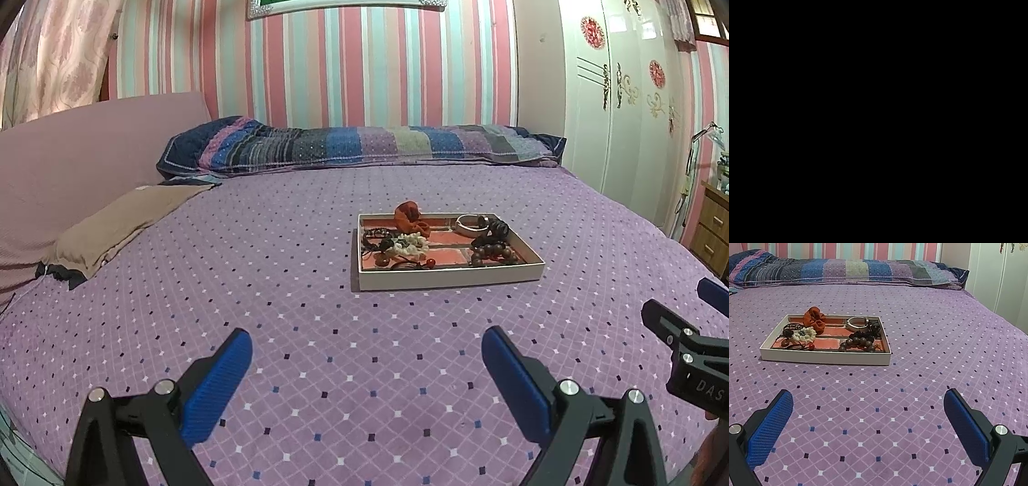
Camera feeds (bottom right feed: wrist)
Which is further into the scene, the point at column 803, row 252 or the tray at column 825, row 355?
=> The point at column 803, row 252.
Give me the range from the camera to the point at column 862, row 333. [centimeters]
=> Roughly 53.9 cm.
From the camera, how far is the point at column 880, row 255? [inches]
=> Roughly 63.8 in.
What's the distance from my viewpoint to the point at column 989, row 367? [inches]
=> Roughly 17.9 in.
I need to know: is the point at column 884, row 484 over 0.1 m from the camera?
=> Yes.
